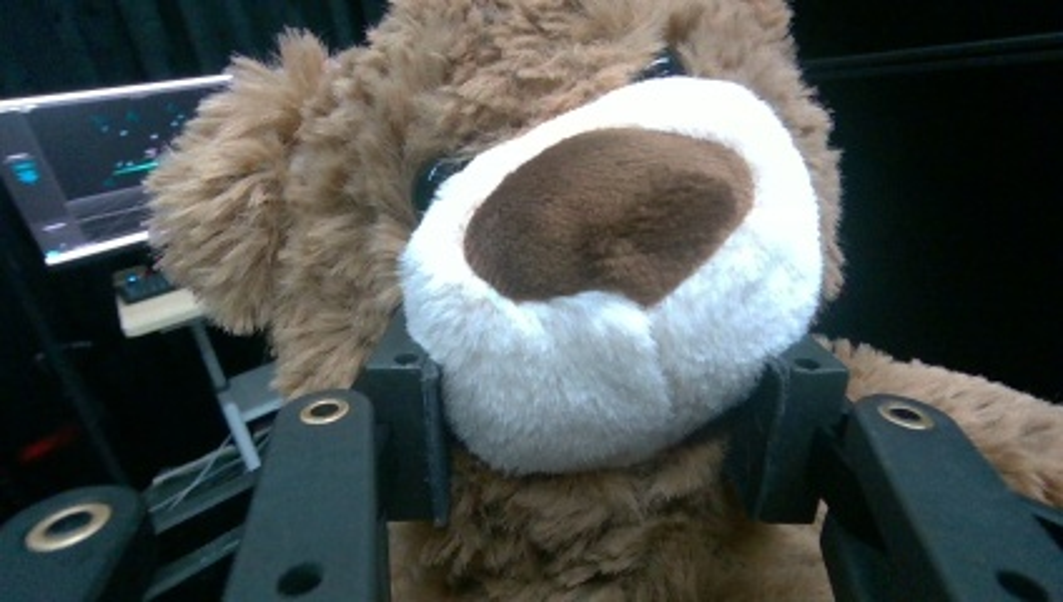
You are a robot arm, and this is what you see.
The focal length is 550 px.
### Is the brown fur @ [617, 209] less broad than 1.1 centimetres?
No.

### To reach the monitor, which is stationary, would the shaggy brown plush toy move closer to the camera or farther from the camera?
Farther.

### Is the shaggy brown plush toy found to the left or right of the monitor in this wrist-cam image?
Right.

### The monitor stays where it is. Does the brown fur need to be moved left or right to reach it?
Left.

